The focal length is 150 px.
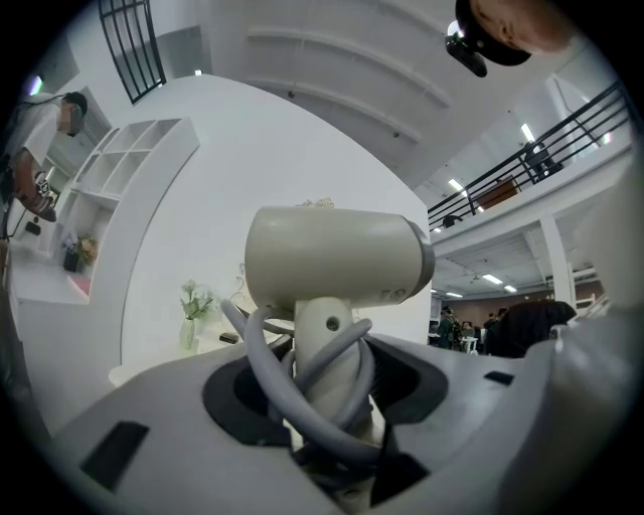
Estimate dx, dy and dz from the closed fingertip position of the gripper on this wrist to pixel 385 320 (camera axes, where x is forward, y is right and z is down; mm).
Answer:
(646, 329, 283)

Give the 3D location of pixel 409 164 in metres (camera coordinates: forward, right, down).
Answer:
(3.511, 2.380, -2.633)

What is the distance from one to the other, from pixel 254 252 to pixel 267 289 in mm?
23

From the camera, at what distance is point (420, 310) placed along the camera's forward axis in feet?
2.89

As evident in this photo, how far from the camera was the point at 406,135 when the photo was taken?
9.687 ft

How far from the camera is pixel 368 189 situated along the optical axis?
97.1 cm

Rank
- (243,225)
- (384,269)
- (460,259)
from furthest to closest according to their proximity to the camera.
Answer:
(460,259)
(243,225)
(384,269)

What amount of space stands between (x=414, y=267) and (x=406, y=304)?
0.90m

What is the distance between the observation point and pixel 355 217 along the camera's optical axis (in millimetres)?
106

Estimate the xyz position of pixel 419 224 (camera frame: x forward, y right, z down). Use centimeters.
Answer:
(105.9, 74.5, -26.5)

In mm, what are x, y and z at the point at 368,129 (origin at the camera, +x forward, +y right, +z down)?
(3001, 1115, -3206)

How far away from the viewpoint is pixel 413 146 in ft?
10.29

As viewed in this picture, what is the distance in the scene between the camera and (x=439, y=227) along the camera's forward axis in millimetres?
2838

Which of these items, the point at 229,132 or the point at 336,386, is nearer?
the point at 336,386

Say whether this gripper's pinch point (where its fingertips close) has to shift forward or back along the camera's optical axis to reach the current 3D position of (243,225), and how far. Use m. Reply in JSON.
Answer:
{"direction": "forward", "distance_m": 0.569}

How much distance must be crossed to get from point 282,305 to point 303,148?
114.8cm

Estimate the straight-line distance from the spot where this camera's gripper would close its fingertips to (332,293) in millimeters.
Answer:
36

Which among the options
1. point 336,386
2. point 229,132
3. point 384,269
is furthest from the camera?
point 229,132

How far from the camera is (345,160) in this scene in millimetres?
988

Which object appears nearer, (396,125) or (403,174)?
(396,125)

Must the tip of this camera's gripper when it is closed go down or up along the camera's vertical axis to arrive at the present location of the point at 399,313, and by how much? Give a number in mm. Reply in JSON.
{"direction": "down", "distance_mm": 268}

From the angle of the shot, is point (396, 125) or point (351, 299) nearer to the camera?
point (351, 299)

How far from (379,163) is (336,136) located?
426 mm

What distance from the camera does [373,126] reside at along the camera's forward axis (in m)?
2.93

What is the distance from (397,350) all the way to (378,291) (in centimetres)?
4.0

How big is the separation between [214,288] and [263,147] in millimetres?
913

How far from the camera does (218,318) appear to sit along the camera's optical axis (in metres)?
0.55
